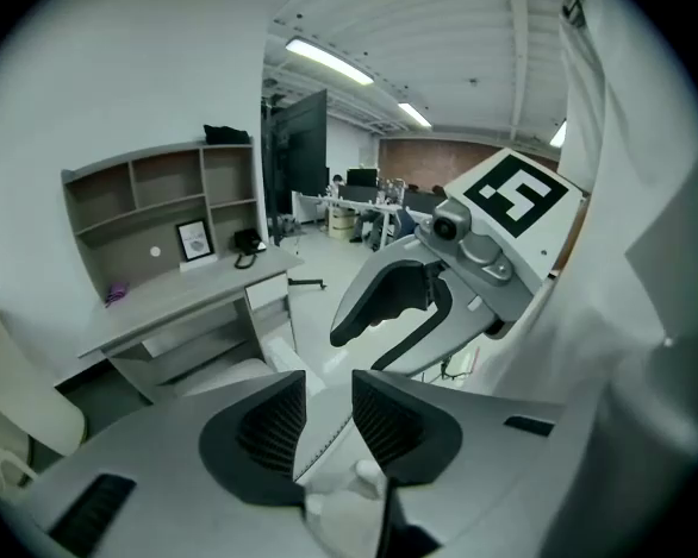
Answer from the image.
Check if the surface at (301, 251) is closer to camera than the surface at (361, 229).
Yes

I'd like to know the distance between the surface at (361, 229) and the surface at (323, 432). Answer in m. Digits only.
3.1

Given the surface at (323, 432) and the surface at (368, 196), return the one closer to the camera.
surface at (323, 432)

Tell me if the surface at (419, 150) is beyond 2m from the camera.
Yes

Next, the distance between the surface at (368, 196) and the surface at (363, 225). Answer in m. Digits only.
0.7

